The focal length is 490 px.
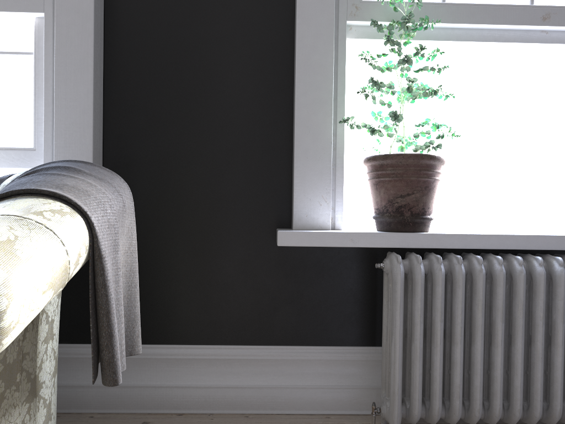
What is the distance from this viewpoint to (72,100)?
2.25 m

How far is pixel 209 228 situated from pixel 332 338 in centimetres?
82

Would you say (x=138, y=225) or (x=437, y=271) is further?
(x=138, y=225)

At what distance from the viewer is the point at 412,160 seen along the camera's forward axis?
2095 mm

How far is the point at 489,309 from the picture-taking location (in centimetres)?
218

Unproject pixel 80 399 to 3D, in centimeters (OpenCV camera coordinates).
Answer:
(-98, 87, 238)

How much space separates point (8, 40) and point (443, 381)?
2619mm

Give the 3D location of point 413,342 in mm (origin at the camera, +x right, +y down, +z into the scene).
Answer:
(559, 513, 2087)

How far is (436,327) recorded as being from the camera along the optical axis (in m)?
2.08

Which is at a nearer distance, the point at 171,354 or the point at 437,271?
the point at 437,271

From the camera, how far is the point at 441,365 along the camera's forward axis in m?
2.08

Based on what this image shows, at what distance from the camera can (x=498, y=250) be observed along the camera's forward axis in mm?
2462

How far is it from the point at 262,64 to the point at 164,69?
1.59ft

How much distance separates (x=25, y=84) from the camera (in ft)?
7.72

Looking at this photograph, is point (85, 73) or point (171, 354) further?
point (171, 354)

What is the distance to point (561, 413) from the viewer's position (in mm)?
2094

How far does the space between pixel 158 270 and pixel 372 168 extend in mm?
1146

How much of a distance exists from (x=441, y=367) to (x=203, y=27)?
1921mm

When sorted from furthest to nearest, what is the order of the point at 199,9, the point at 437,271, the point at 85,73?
the point at 199,9, the point at 85,73, the point at 437,271

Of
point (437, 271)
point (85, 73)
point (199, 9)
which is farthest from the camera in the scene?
point (199, 9)

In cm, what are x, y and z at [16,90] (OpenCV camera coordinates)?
(-128, -63, 235)

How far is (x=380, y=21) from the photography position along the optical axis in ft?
7.59

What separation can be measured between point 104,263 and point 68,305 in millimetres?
1505
